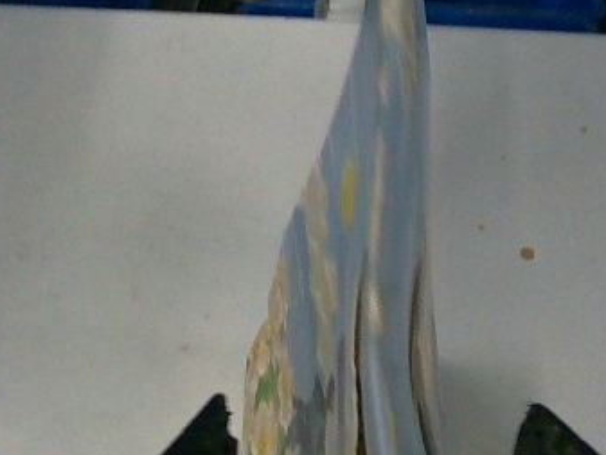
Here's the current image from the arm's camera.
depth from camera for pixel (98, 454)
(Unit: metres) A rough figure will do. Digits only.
0.21
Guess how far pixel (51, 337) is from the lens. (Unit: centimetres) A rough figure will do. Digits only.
23
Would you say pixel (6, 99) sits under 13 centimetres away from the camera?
No
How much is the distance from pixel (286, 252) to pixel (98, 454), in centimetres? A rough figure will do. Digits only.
10
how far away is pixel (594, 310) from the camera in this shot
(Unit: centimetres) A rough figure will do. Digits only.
24
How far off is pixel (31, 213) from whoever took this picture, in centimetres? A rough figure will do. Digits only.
26
